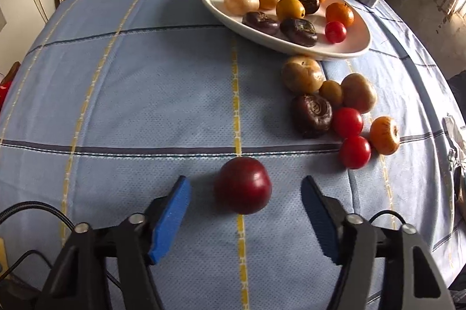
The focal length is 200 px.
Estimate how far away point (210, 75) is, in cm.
19.2
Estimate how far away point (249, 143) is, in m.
0.167
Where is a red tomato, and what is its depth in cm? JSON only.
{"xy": [355, 150], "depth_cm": 15.4}
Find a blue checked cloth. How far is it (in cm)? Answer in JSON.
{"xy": [118, 103], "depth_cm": 16.4}
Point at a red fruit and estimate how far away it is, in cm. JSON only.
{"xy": [243, 184], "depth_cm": 11.6}
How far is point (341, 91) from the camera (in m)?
0.178
